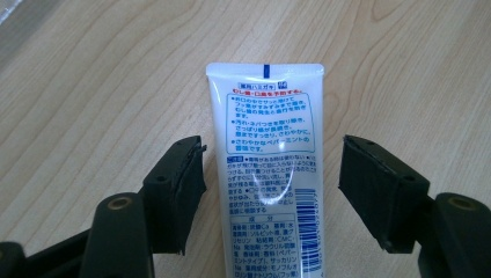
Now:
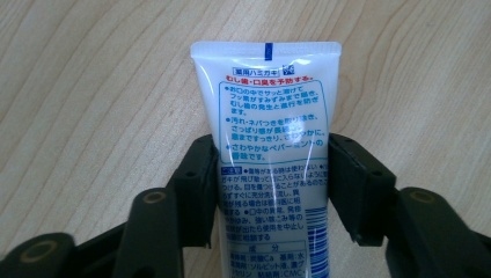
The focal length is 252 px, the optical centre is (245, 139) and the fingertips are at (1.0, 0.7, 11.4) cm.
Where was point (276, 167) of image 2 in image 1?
[271, 156]
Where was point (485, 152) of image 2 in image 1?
[455, 161]
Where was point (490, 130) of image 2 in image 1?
[458, 141]
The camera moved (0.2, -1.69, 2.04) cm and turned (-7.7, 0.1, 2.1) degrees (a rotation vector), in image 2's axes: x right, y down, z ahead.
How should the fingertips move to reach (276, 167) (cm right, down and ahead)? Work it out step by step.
Match in image 1: (271, 156)
Lens distortion: small
Corrected for the turn = (271, 156) rotated by (7.7, -0.1, -2.1) degrees = (271, 121)
Disparity in y = 121 - 167 = -46 px
Pixels from centre = 121 - 139 = -18 px
Depth = (focal length * move down - pixels from centre * move ahead) / disparity = (252 * (-1.69) - (-18) * 2.04) / (-46) = (-425.88 - (-36.72)) / (-46) = -389.16 / (-46) = 8.5 cm
Right of the camera = (x - centre x) * depth / focal length = (276 - 245) * 8.5 / 252 = 1.0 cm
Down from the camera = (y - centre y) * depth / focal length = (167 - 139) * 8.5 / 252 = 0.9 cm
Offset = (right, down, depth) - fingertips = (1.0, 0.9, 8.5) - (1.0, 0.7, 11.4) = (0.0, 0.2, -2.9) cm
Would closing now pinch that exact spot? maybe
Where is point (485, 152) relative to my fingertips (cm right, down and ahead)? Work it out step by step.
Match in image 1: (455, 161)
Lens distortion: small
Corrected for the turn = (455, 161) rotated by (7.7, -0.1, -2.1) degrees = (454, 119)
Disparity in y = 119 - 152 = -33 px
Pixels from centre = 119 - 139 = -20 px
Depth = (focal length * move down - pixels from centre * move ahead) / disparity = (252 * (-1.69) - (-20) * 2.04) / (-33) = (-425.88 - (-40.8)) / (-33) = -385.08 / (-33) = 11.7 cm
Right of the camera = (x - centre x) * depth / focal length = (485 - 245) * 11.7 / 252 = 11.1 cm
Down from the camera = (y - centre y) * depth / focal length = (152 - 139) * 11.7 / 252 = 0.6 cm
Offset = (right, down, depth) - fingertips = (11.1, 0.6, 11.7) - (1.0, 0.7, 11.4) = (10.1, -0.1, 0.3) cm
Would closing now pinch that exact spot? no
